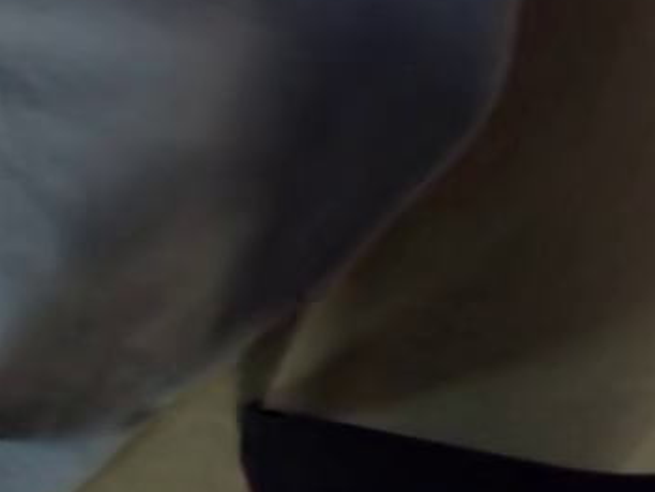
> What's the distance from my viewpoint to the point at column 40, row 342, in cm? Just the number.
9.2
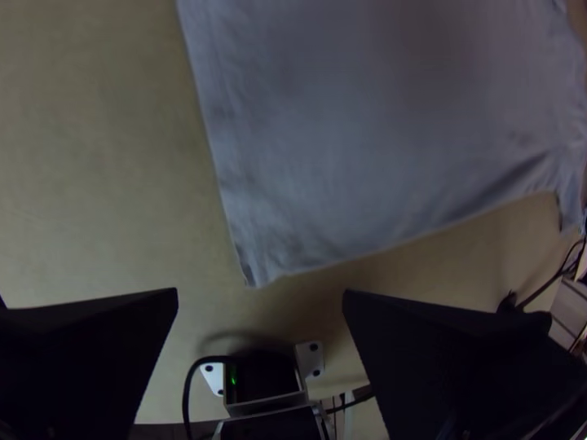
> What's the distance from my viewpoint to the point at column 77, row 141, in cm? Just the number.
15.0
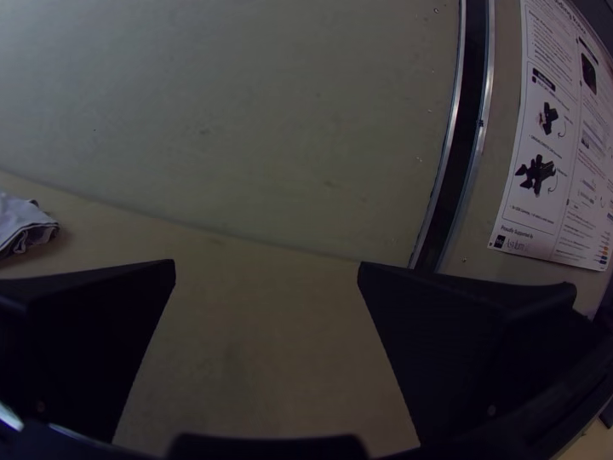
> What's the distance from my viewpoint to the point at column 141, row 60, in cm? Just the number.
44.2
